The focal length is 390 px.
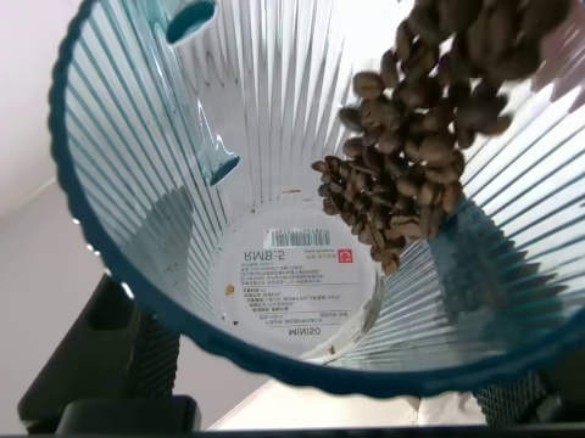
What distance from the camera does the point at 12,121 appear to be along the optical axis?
46.5 centimetres

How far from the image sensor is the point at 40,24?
0.404 meters

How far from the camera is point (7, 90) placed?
432mm

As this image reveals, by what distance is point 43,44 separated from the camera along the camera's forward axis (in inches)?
16.25

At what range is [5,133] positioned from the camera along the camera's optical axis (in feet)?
1.549

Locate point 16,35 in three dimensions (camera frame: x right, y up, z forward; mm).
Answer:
(-290, 193, 396)

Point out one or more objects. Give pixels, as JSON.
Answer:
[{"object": "cup", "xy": [258, 158]}]

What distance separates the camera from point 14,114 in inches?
18.10

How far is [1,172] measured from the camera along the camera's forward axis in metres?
0.512

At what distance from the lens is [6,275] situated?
1.681ft
